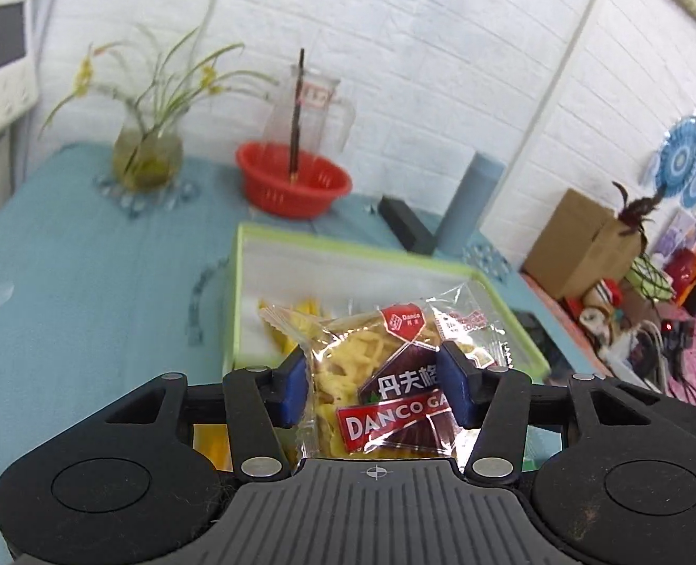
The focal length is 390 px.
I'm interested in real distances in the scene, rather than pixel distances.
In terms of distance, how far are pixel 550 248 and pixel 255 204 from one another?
74.5cm

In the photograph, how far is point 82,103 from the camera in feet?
1.657

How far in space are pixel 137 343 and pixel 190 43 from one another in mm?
475

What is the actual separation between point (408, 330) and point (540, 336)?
472mm

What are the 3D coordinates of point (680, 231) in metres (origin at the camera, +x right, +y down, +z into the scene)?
(1.316, -0.184, 1.137)

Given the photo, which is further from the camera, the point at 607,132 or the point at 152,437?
the point at 607,132

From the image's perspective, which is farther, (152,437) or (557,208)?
(557,208)

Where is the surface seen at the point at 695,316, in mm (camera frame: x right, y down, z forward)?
(1719, 204, 1383)

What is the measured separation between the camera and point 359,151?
70.3 cm

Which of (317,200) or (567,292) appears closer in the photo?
(317,200)

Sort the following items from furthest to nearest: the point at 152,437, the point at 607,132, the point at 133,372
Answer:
1. the point at 607,132
2. the point at 133,372
3. the point at 152,437

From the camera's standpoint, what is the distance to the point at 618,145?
2.683ft

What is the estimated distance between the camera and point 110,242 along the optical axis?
0.394 m

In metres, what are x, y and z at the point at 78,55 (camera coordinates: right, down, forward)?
(-0.457, -0.360, 0.450)

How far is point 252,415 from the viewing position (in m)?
0.080

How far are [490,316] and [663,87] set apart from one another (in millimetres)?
956

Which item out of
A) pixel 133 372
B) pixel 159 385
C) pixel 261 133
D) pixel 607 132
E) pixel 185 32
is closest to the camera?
pixel 159 385

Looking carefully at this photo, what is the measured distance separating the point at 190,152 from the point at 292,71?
239 millimetres

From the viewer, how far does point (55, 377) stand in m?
0.247

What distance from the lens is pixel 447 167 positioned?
30.06 inches

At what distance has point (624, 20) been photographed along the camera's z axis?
22.98 inches

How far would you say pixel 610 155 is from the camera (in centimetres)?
83.3
